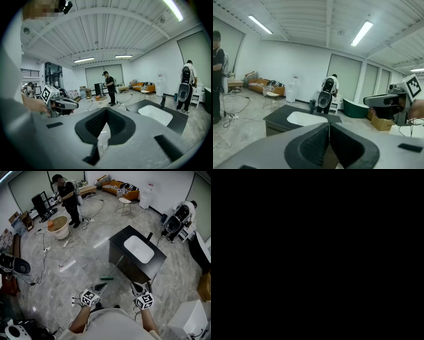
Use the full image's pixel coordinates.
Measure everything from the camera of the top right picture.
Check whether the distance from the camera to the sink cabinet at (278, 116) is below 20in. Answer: no
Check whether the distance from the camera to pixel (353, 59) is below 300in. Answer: yes
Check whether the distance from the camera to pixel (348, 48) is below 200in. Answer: yes
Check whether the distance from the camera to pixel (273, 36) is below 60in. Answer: no
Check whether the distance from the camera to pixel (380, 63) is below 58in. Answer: no
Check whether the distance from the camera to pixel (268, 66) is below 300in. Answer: yes
